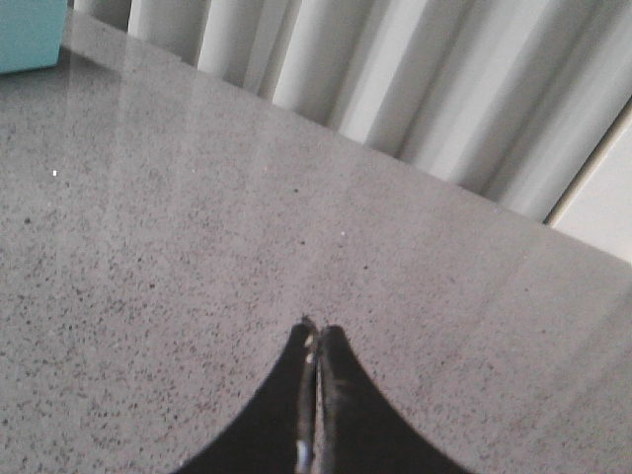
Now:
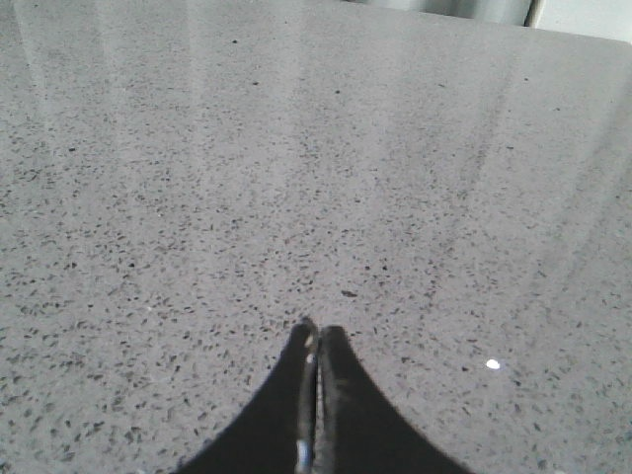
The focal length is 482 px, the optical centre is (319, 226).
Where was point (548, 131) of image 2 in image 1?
[528, 356]
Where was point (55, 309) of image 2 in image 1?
[117, 452]
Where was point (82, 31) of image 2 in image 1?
[178, 153]
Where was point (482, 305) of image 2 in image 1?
out of view
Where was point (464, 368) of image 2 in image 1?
out of view
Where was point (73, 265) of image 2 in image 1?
[135, 411]
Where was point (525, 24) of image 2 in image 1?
[544, 221]
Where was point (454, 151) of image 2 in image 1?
[445, 359]
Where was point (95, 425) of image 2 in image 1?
out of view
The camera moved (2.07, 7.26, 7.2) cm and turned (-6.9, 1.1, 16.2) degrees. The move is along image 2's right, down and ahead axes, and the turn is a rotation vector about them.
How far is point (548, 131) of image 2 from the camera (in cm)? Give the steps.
Same point in image 1: (528, 356)
Lens distortion: small
Corrected for the turn = (528, 356) rotated by (6.9, -1.1, -16.2) degrees = (533, 235)
Parallax in y = 235 - 131 = 104 px
Pixels from centre = 235 - 226 = 9 px
Depth = (focal length · move down - pixels from centre · move ahead) / parallax = (482 · 7.26 - 9 · 7.2) / 104 = (3499.32 - 64.8) / 104 = 3434.52 / 104 = 33.0 cm
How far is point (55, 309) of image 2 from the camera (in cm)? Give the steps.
Same point in image 1: (117, 452)
Lens distortion: small
Corrected for the turn = (117, 452) rotated by (6.9, -1.1, -16.2) degrees = (177, 432)
Parallax in y = 432 - 309 = 123 px
Pixels from centre = 432 - 226 = 206 px
Depth = (focal length · move down - pixels from centre · move ahead) / parallax = (482 · 7.26 - 206 · 7.2) / 123 = (3499.32 - 1483.2) / 123 = 2016.12 / 123 = 16.4 cm
